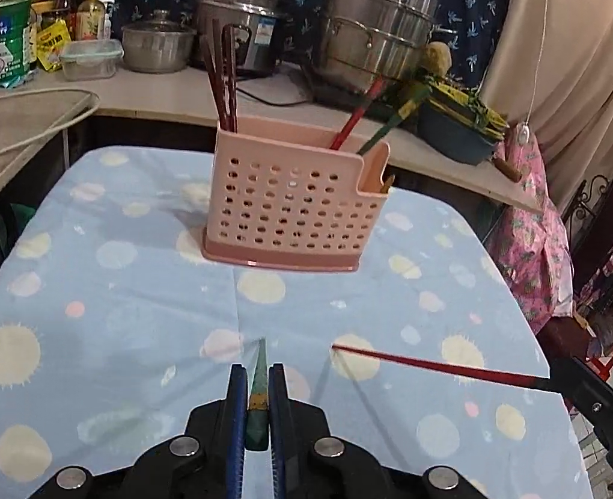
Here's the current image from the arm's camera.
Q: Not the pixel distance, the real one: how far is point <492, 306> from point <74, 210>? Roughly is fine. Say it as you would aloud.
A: Twenty-two inches.
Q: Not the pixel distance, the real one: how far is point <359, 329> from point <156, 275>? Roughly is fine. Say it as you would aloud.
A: Nine inches.
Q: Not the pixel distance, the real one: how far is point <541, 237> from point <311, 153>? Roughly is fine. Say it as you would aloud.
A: Thirty-seven inches.
